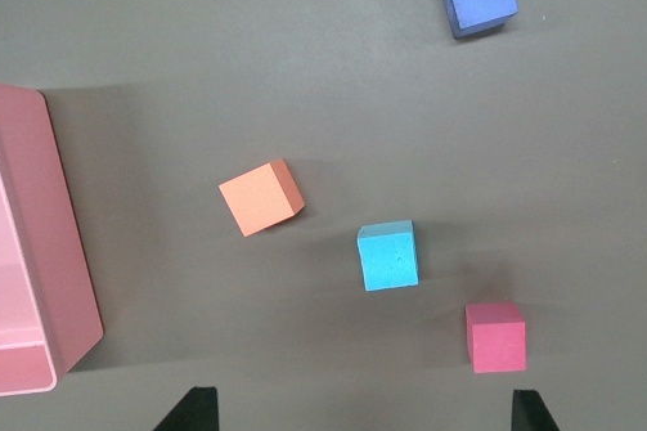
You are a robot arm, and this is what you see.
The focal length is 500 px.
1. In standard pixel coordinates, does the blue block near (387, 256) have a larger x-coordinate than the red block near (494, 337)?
no
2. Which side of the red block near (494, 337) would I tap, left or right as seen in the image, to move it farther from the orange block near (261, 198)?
left
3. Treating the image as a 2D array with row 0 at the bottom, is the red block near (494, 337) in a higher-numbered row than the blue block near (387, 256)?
no
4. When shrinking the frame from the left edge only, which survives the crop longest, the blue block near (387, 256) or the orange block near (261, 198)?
the blue block
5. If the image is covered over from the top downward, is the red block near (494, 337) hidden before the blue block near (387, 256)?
no
